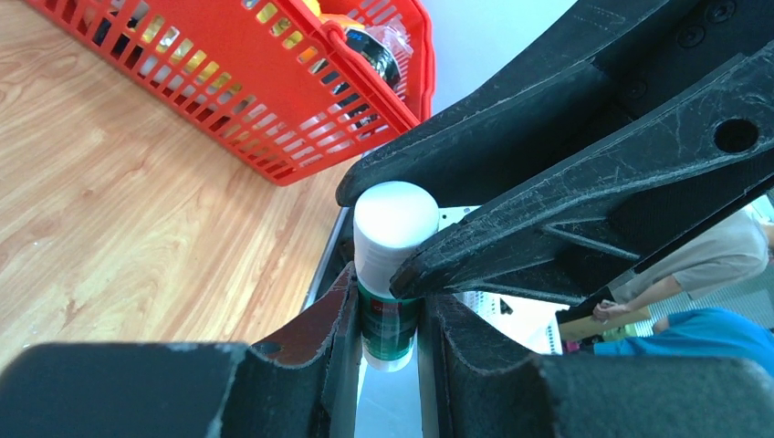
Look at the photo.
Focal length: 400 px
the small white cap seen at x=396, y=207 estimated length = 2.7 centimetres
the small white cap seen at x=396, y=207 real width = 1.6 centimetres
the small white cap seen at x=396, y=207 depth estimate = 9.0 centimetres
